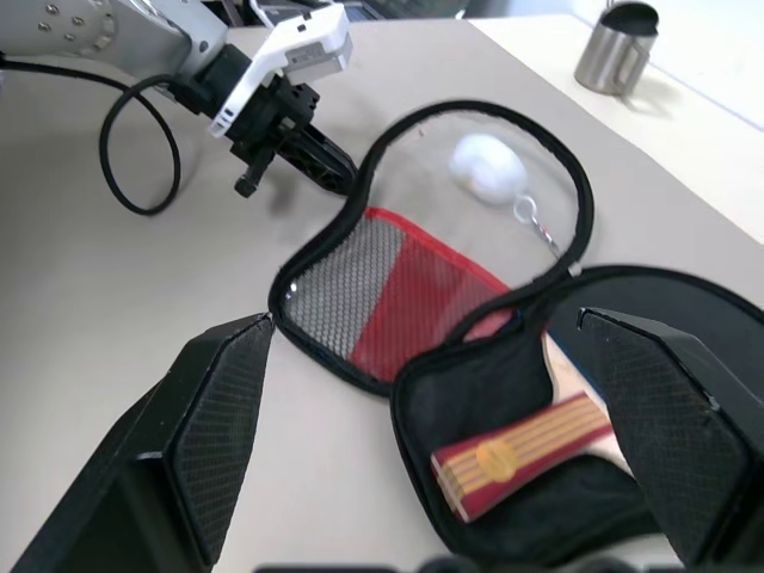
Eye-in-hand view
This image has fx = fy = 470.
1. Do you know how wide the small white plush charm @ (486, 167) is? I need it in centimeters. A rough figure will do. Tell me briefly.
The small white plush charm @ (486, 167) measures 5 cm across.
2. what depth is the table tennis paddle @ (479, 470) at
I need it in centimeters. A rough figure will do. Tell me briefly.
The camera is separated from the table tennis paddle @ (479, 470) by 21 cm.
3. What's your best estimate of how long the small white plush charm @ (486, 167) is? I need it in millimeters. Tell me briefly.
Lengthwise, the small white plush charm @ (486, 167) comes in at around 70 mm.
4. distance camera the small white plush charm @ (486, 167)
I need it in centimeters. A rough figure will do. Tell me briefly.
The small white plush charm @ (486, 167) is at a depth of 37 cm.
